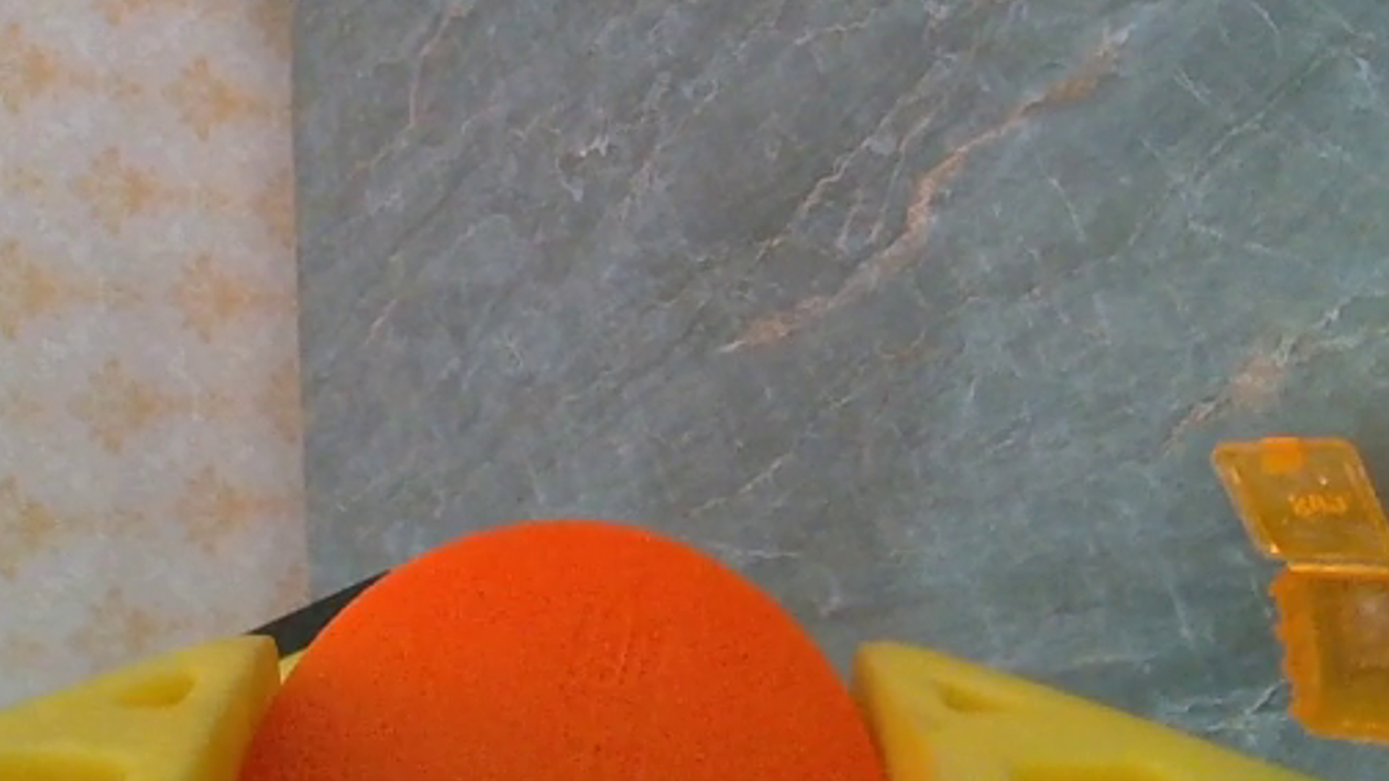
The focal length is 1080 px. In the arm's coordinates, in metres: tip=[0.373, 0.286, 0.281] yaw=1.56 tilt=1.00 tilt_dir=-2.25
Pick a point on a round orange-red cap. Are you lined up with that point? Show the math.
Round orange-red cap: pixel (565, 741)
Going straight down, the gripper lands at: (576, 695)
Error right in the picture ≈ 0.009 m
Error up in the picture ≈ 0.000 m
Picture right, in the arm's axes = (cos(yaw), sin(yaw)) = (cos(1.56), sin(1.56)) = (0.011, 1.000)
Picture up, in the arm's axes = (-sin(yaw), cos(yaw)) = (-1.000, 0.011)
Move = error right · picture right + error up · picture up = 0.009 · (0.011, 1.000) + 0.000 · (-1.000, 0.011) = (0.000, 0.009) m
Target = tip + move = (0.373, 0.286) + (0.000, 0.009) = (0.373, 0.295) m
Distance to move = √(0.000² + 0.009²) = 0.009 m
Lined up (within 0.02 m)? 0.009 < 0.02, so yes
